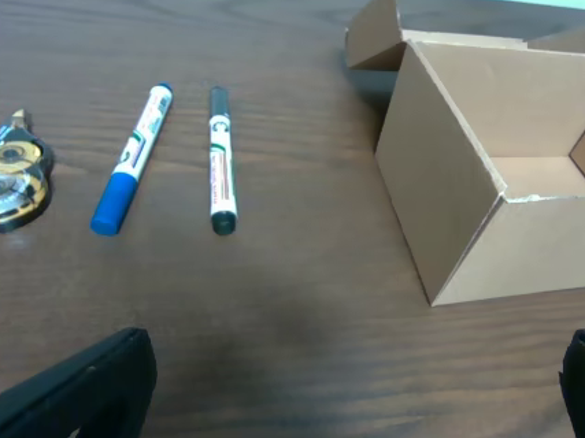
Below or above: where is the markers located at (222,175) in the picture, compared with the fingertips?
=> above
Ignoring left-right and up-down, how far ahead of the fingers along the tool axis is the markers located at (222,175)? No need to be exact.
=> 189 millimetres
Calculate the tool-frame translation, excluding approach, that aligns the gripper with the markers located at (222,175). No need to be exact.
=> left 84 millimetres / down 40 millimetres
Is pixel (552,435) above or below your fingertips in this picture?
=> below
